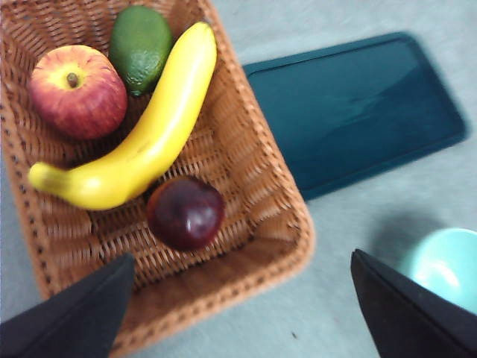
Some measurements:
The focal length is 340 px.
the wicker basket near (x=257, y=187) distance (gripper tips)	179 mm
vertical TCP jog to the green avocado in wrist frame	76 mm up
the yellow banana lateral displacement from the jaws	85 mm left
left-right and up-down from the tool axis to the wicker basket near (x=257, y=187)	11 mm right, 41 mm down
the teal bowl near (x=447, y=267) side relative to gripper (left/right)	right
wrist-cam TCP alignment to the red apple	125 mm left, 44 mm up
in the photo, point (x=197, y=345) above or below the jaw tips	below
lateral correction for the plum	left
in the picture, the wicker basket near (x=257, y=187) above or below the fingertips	above
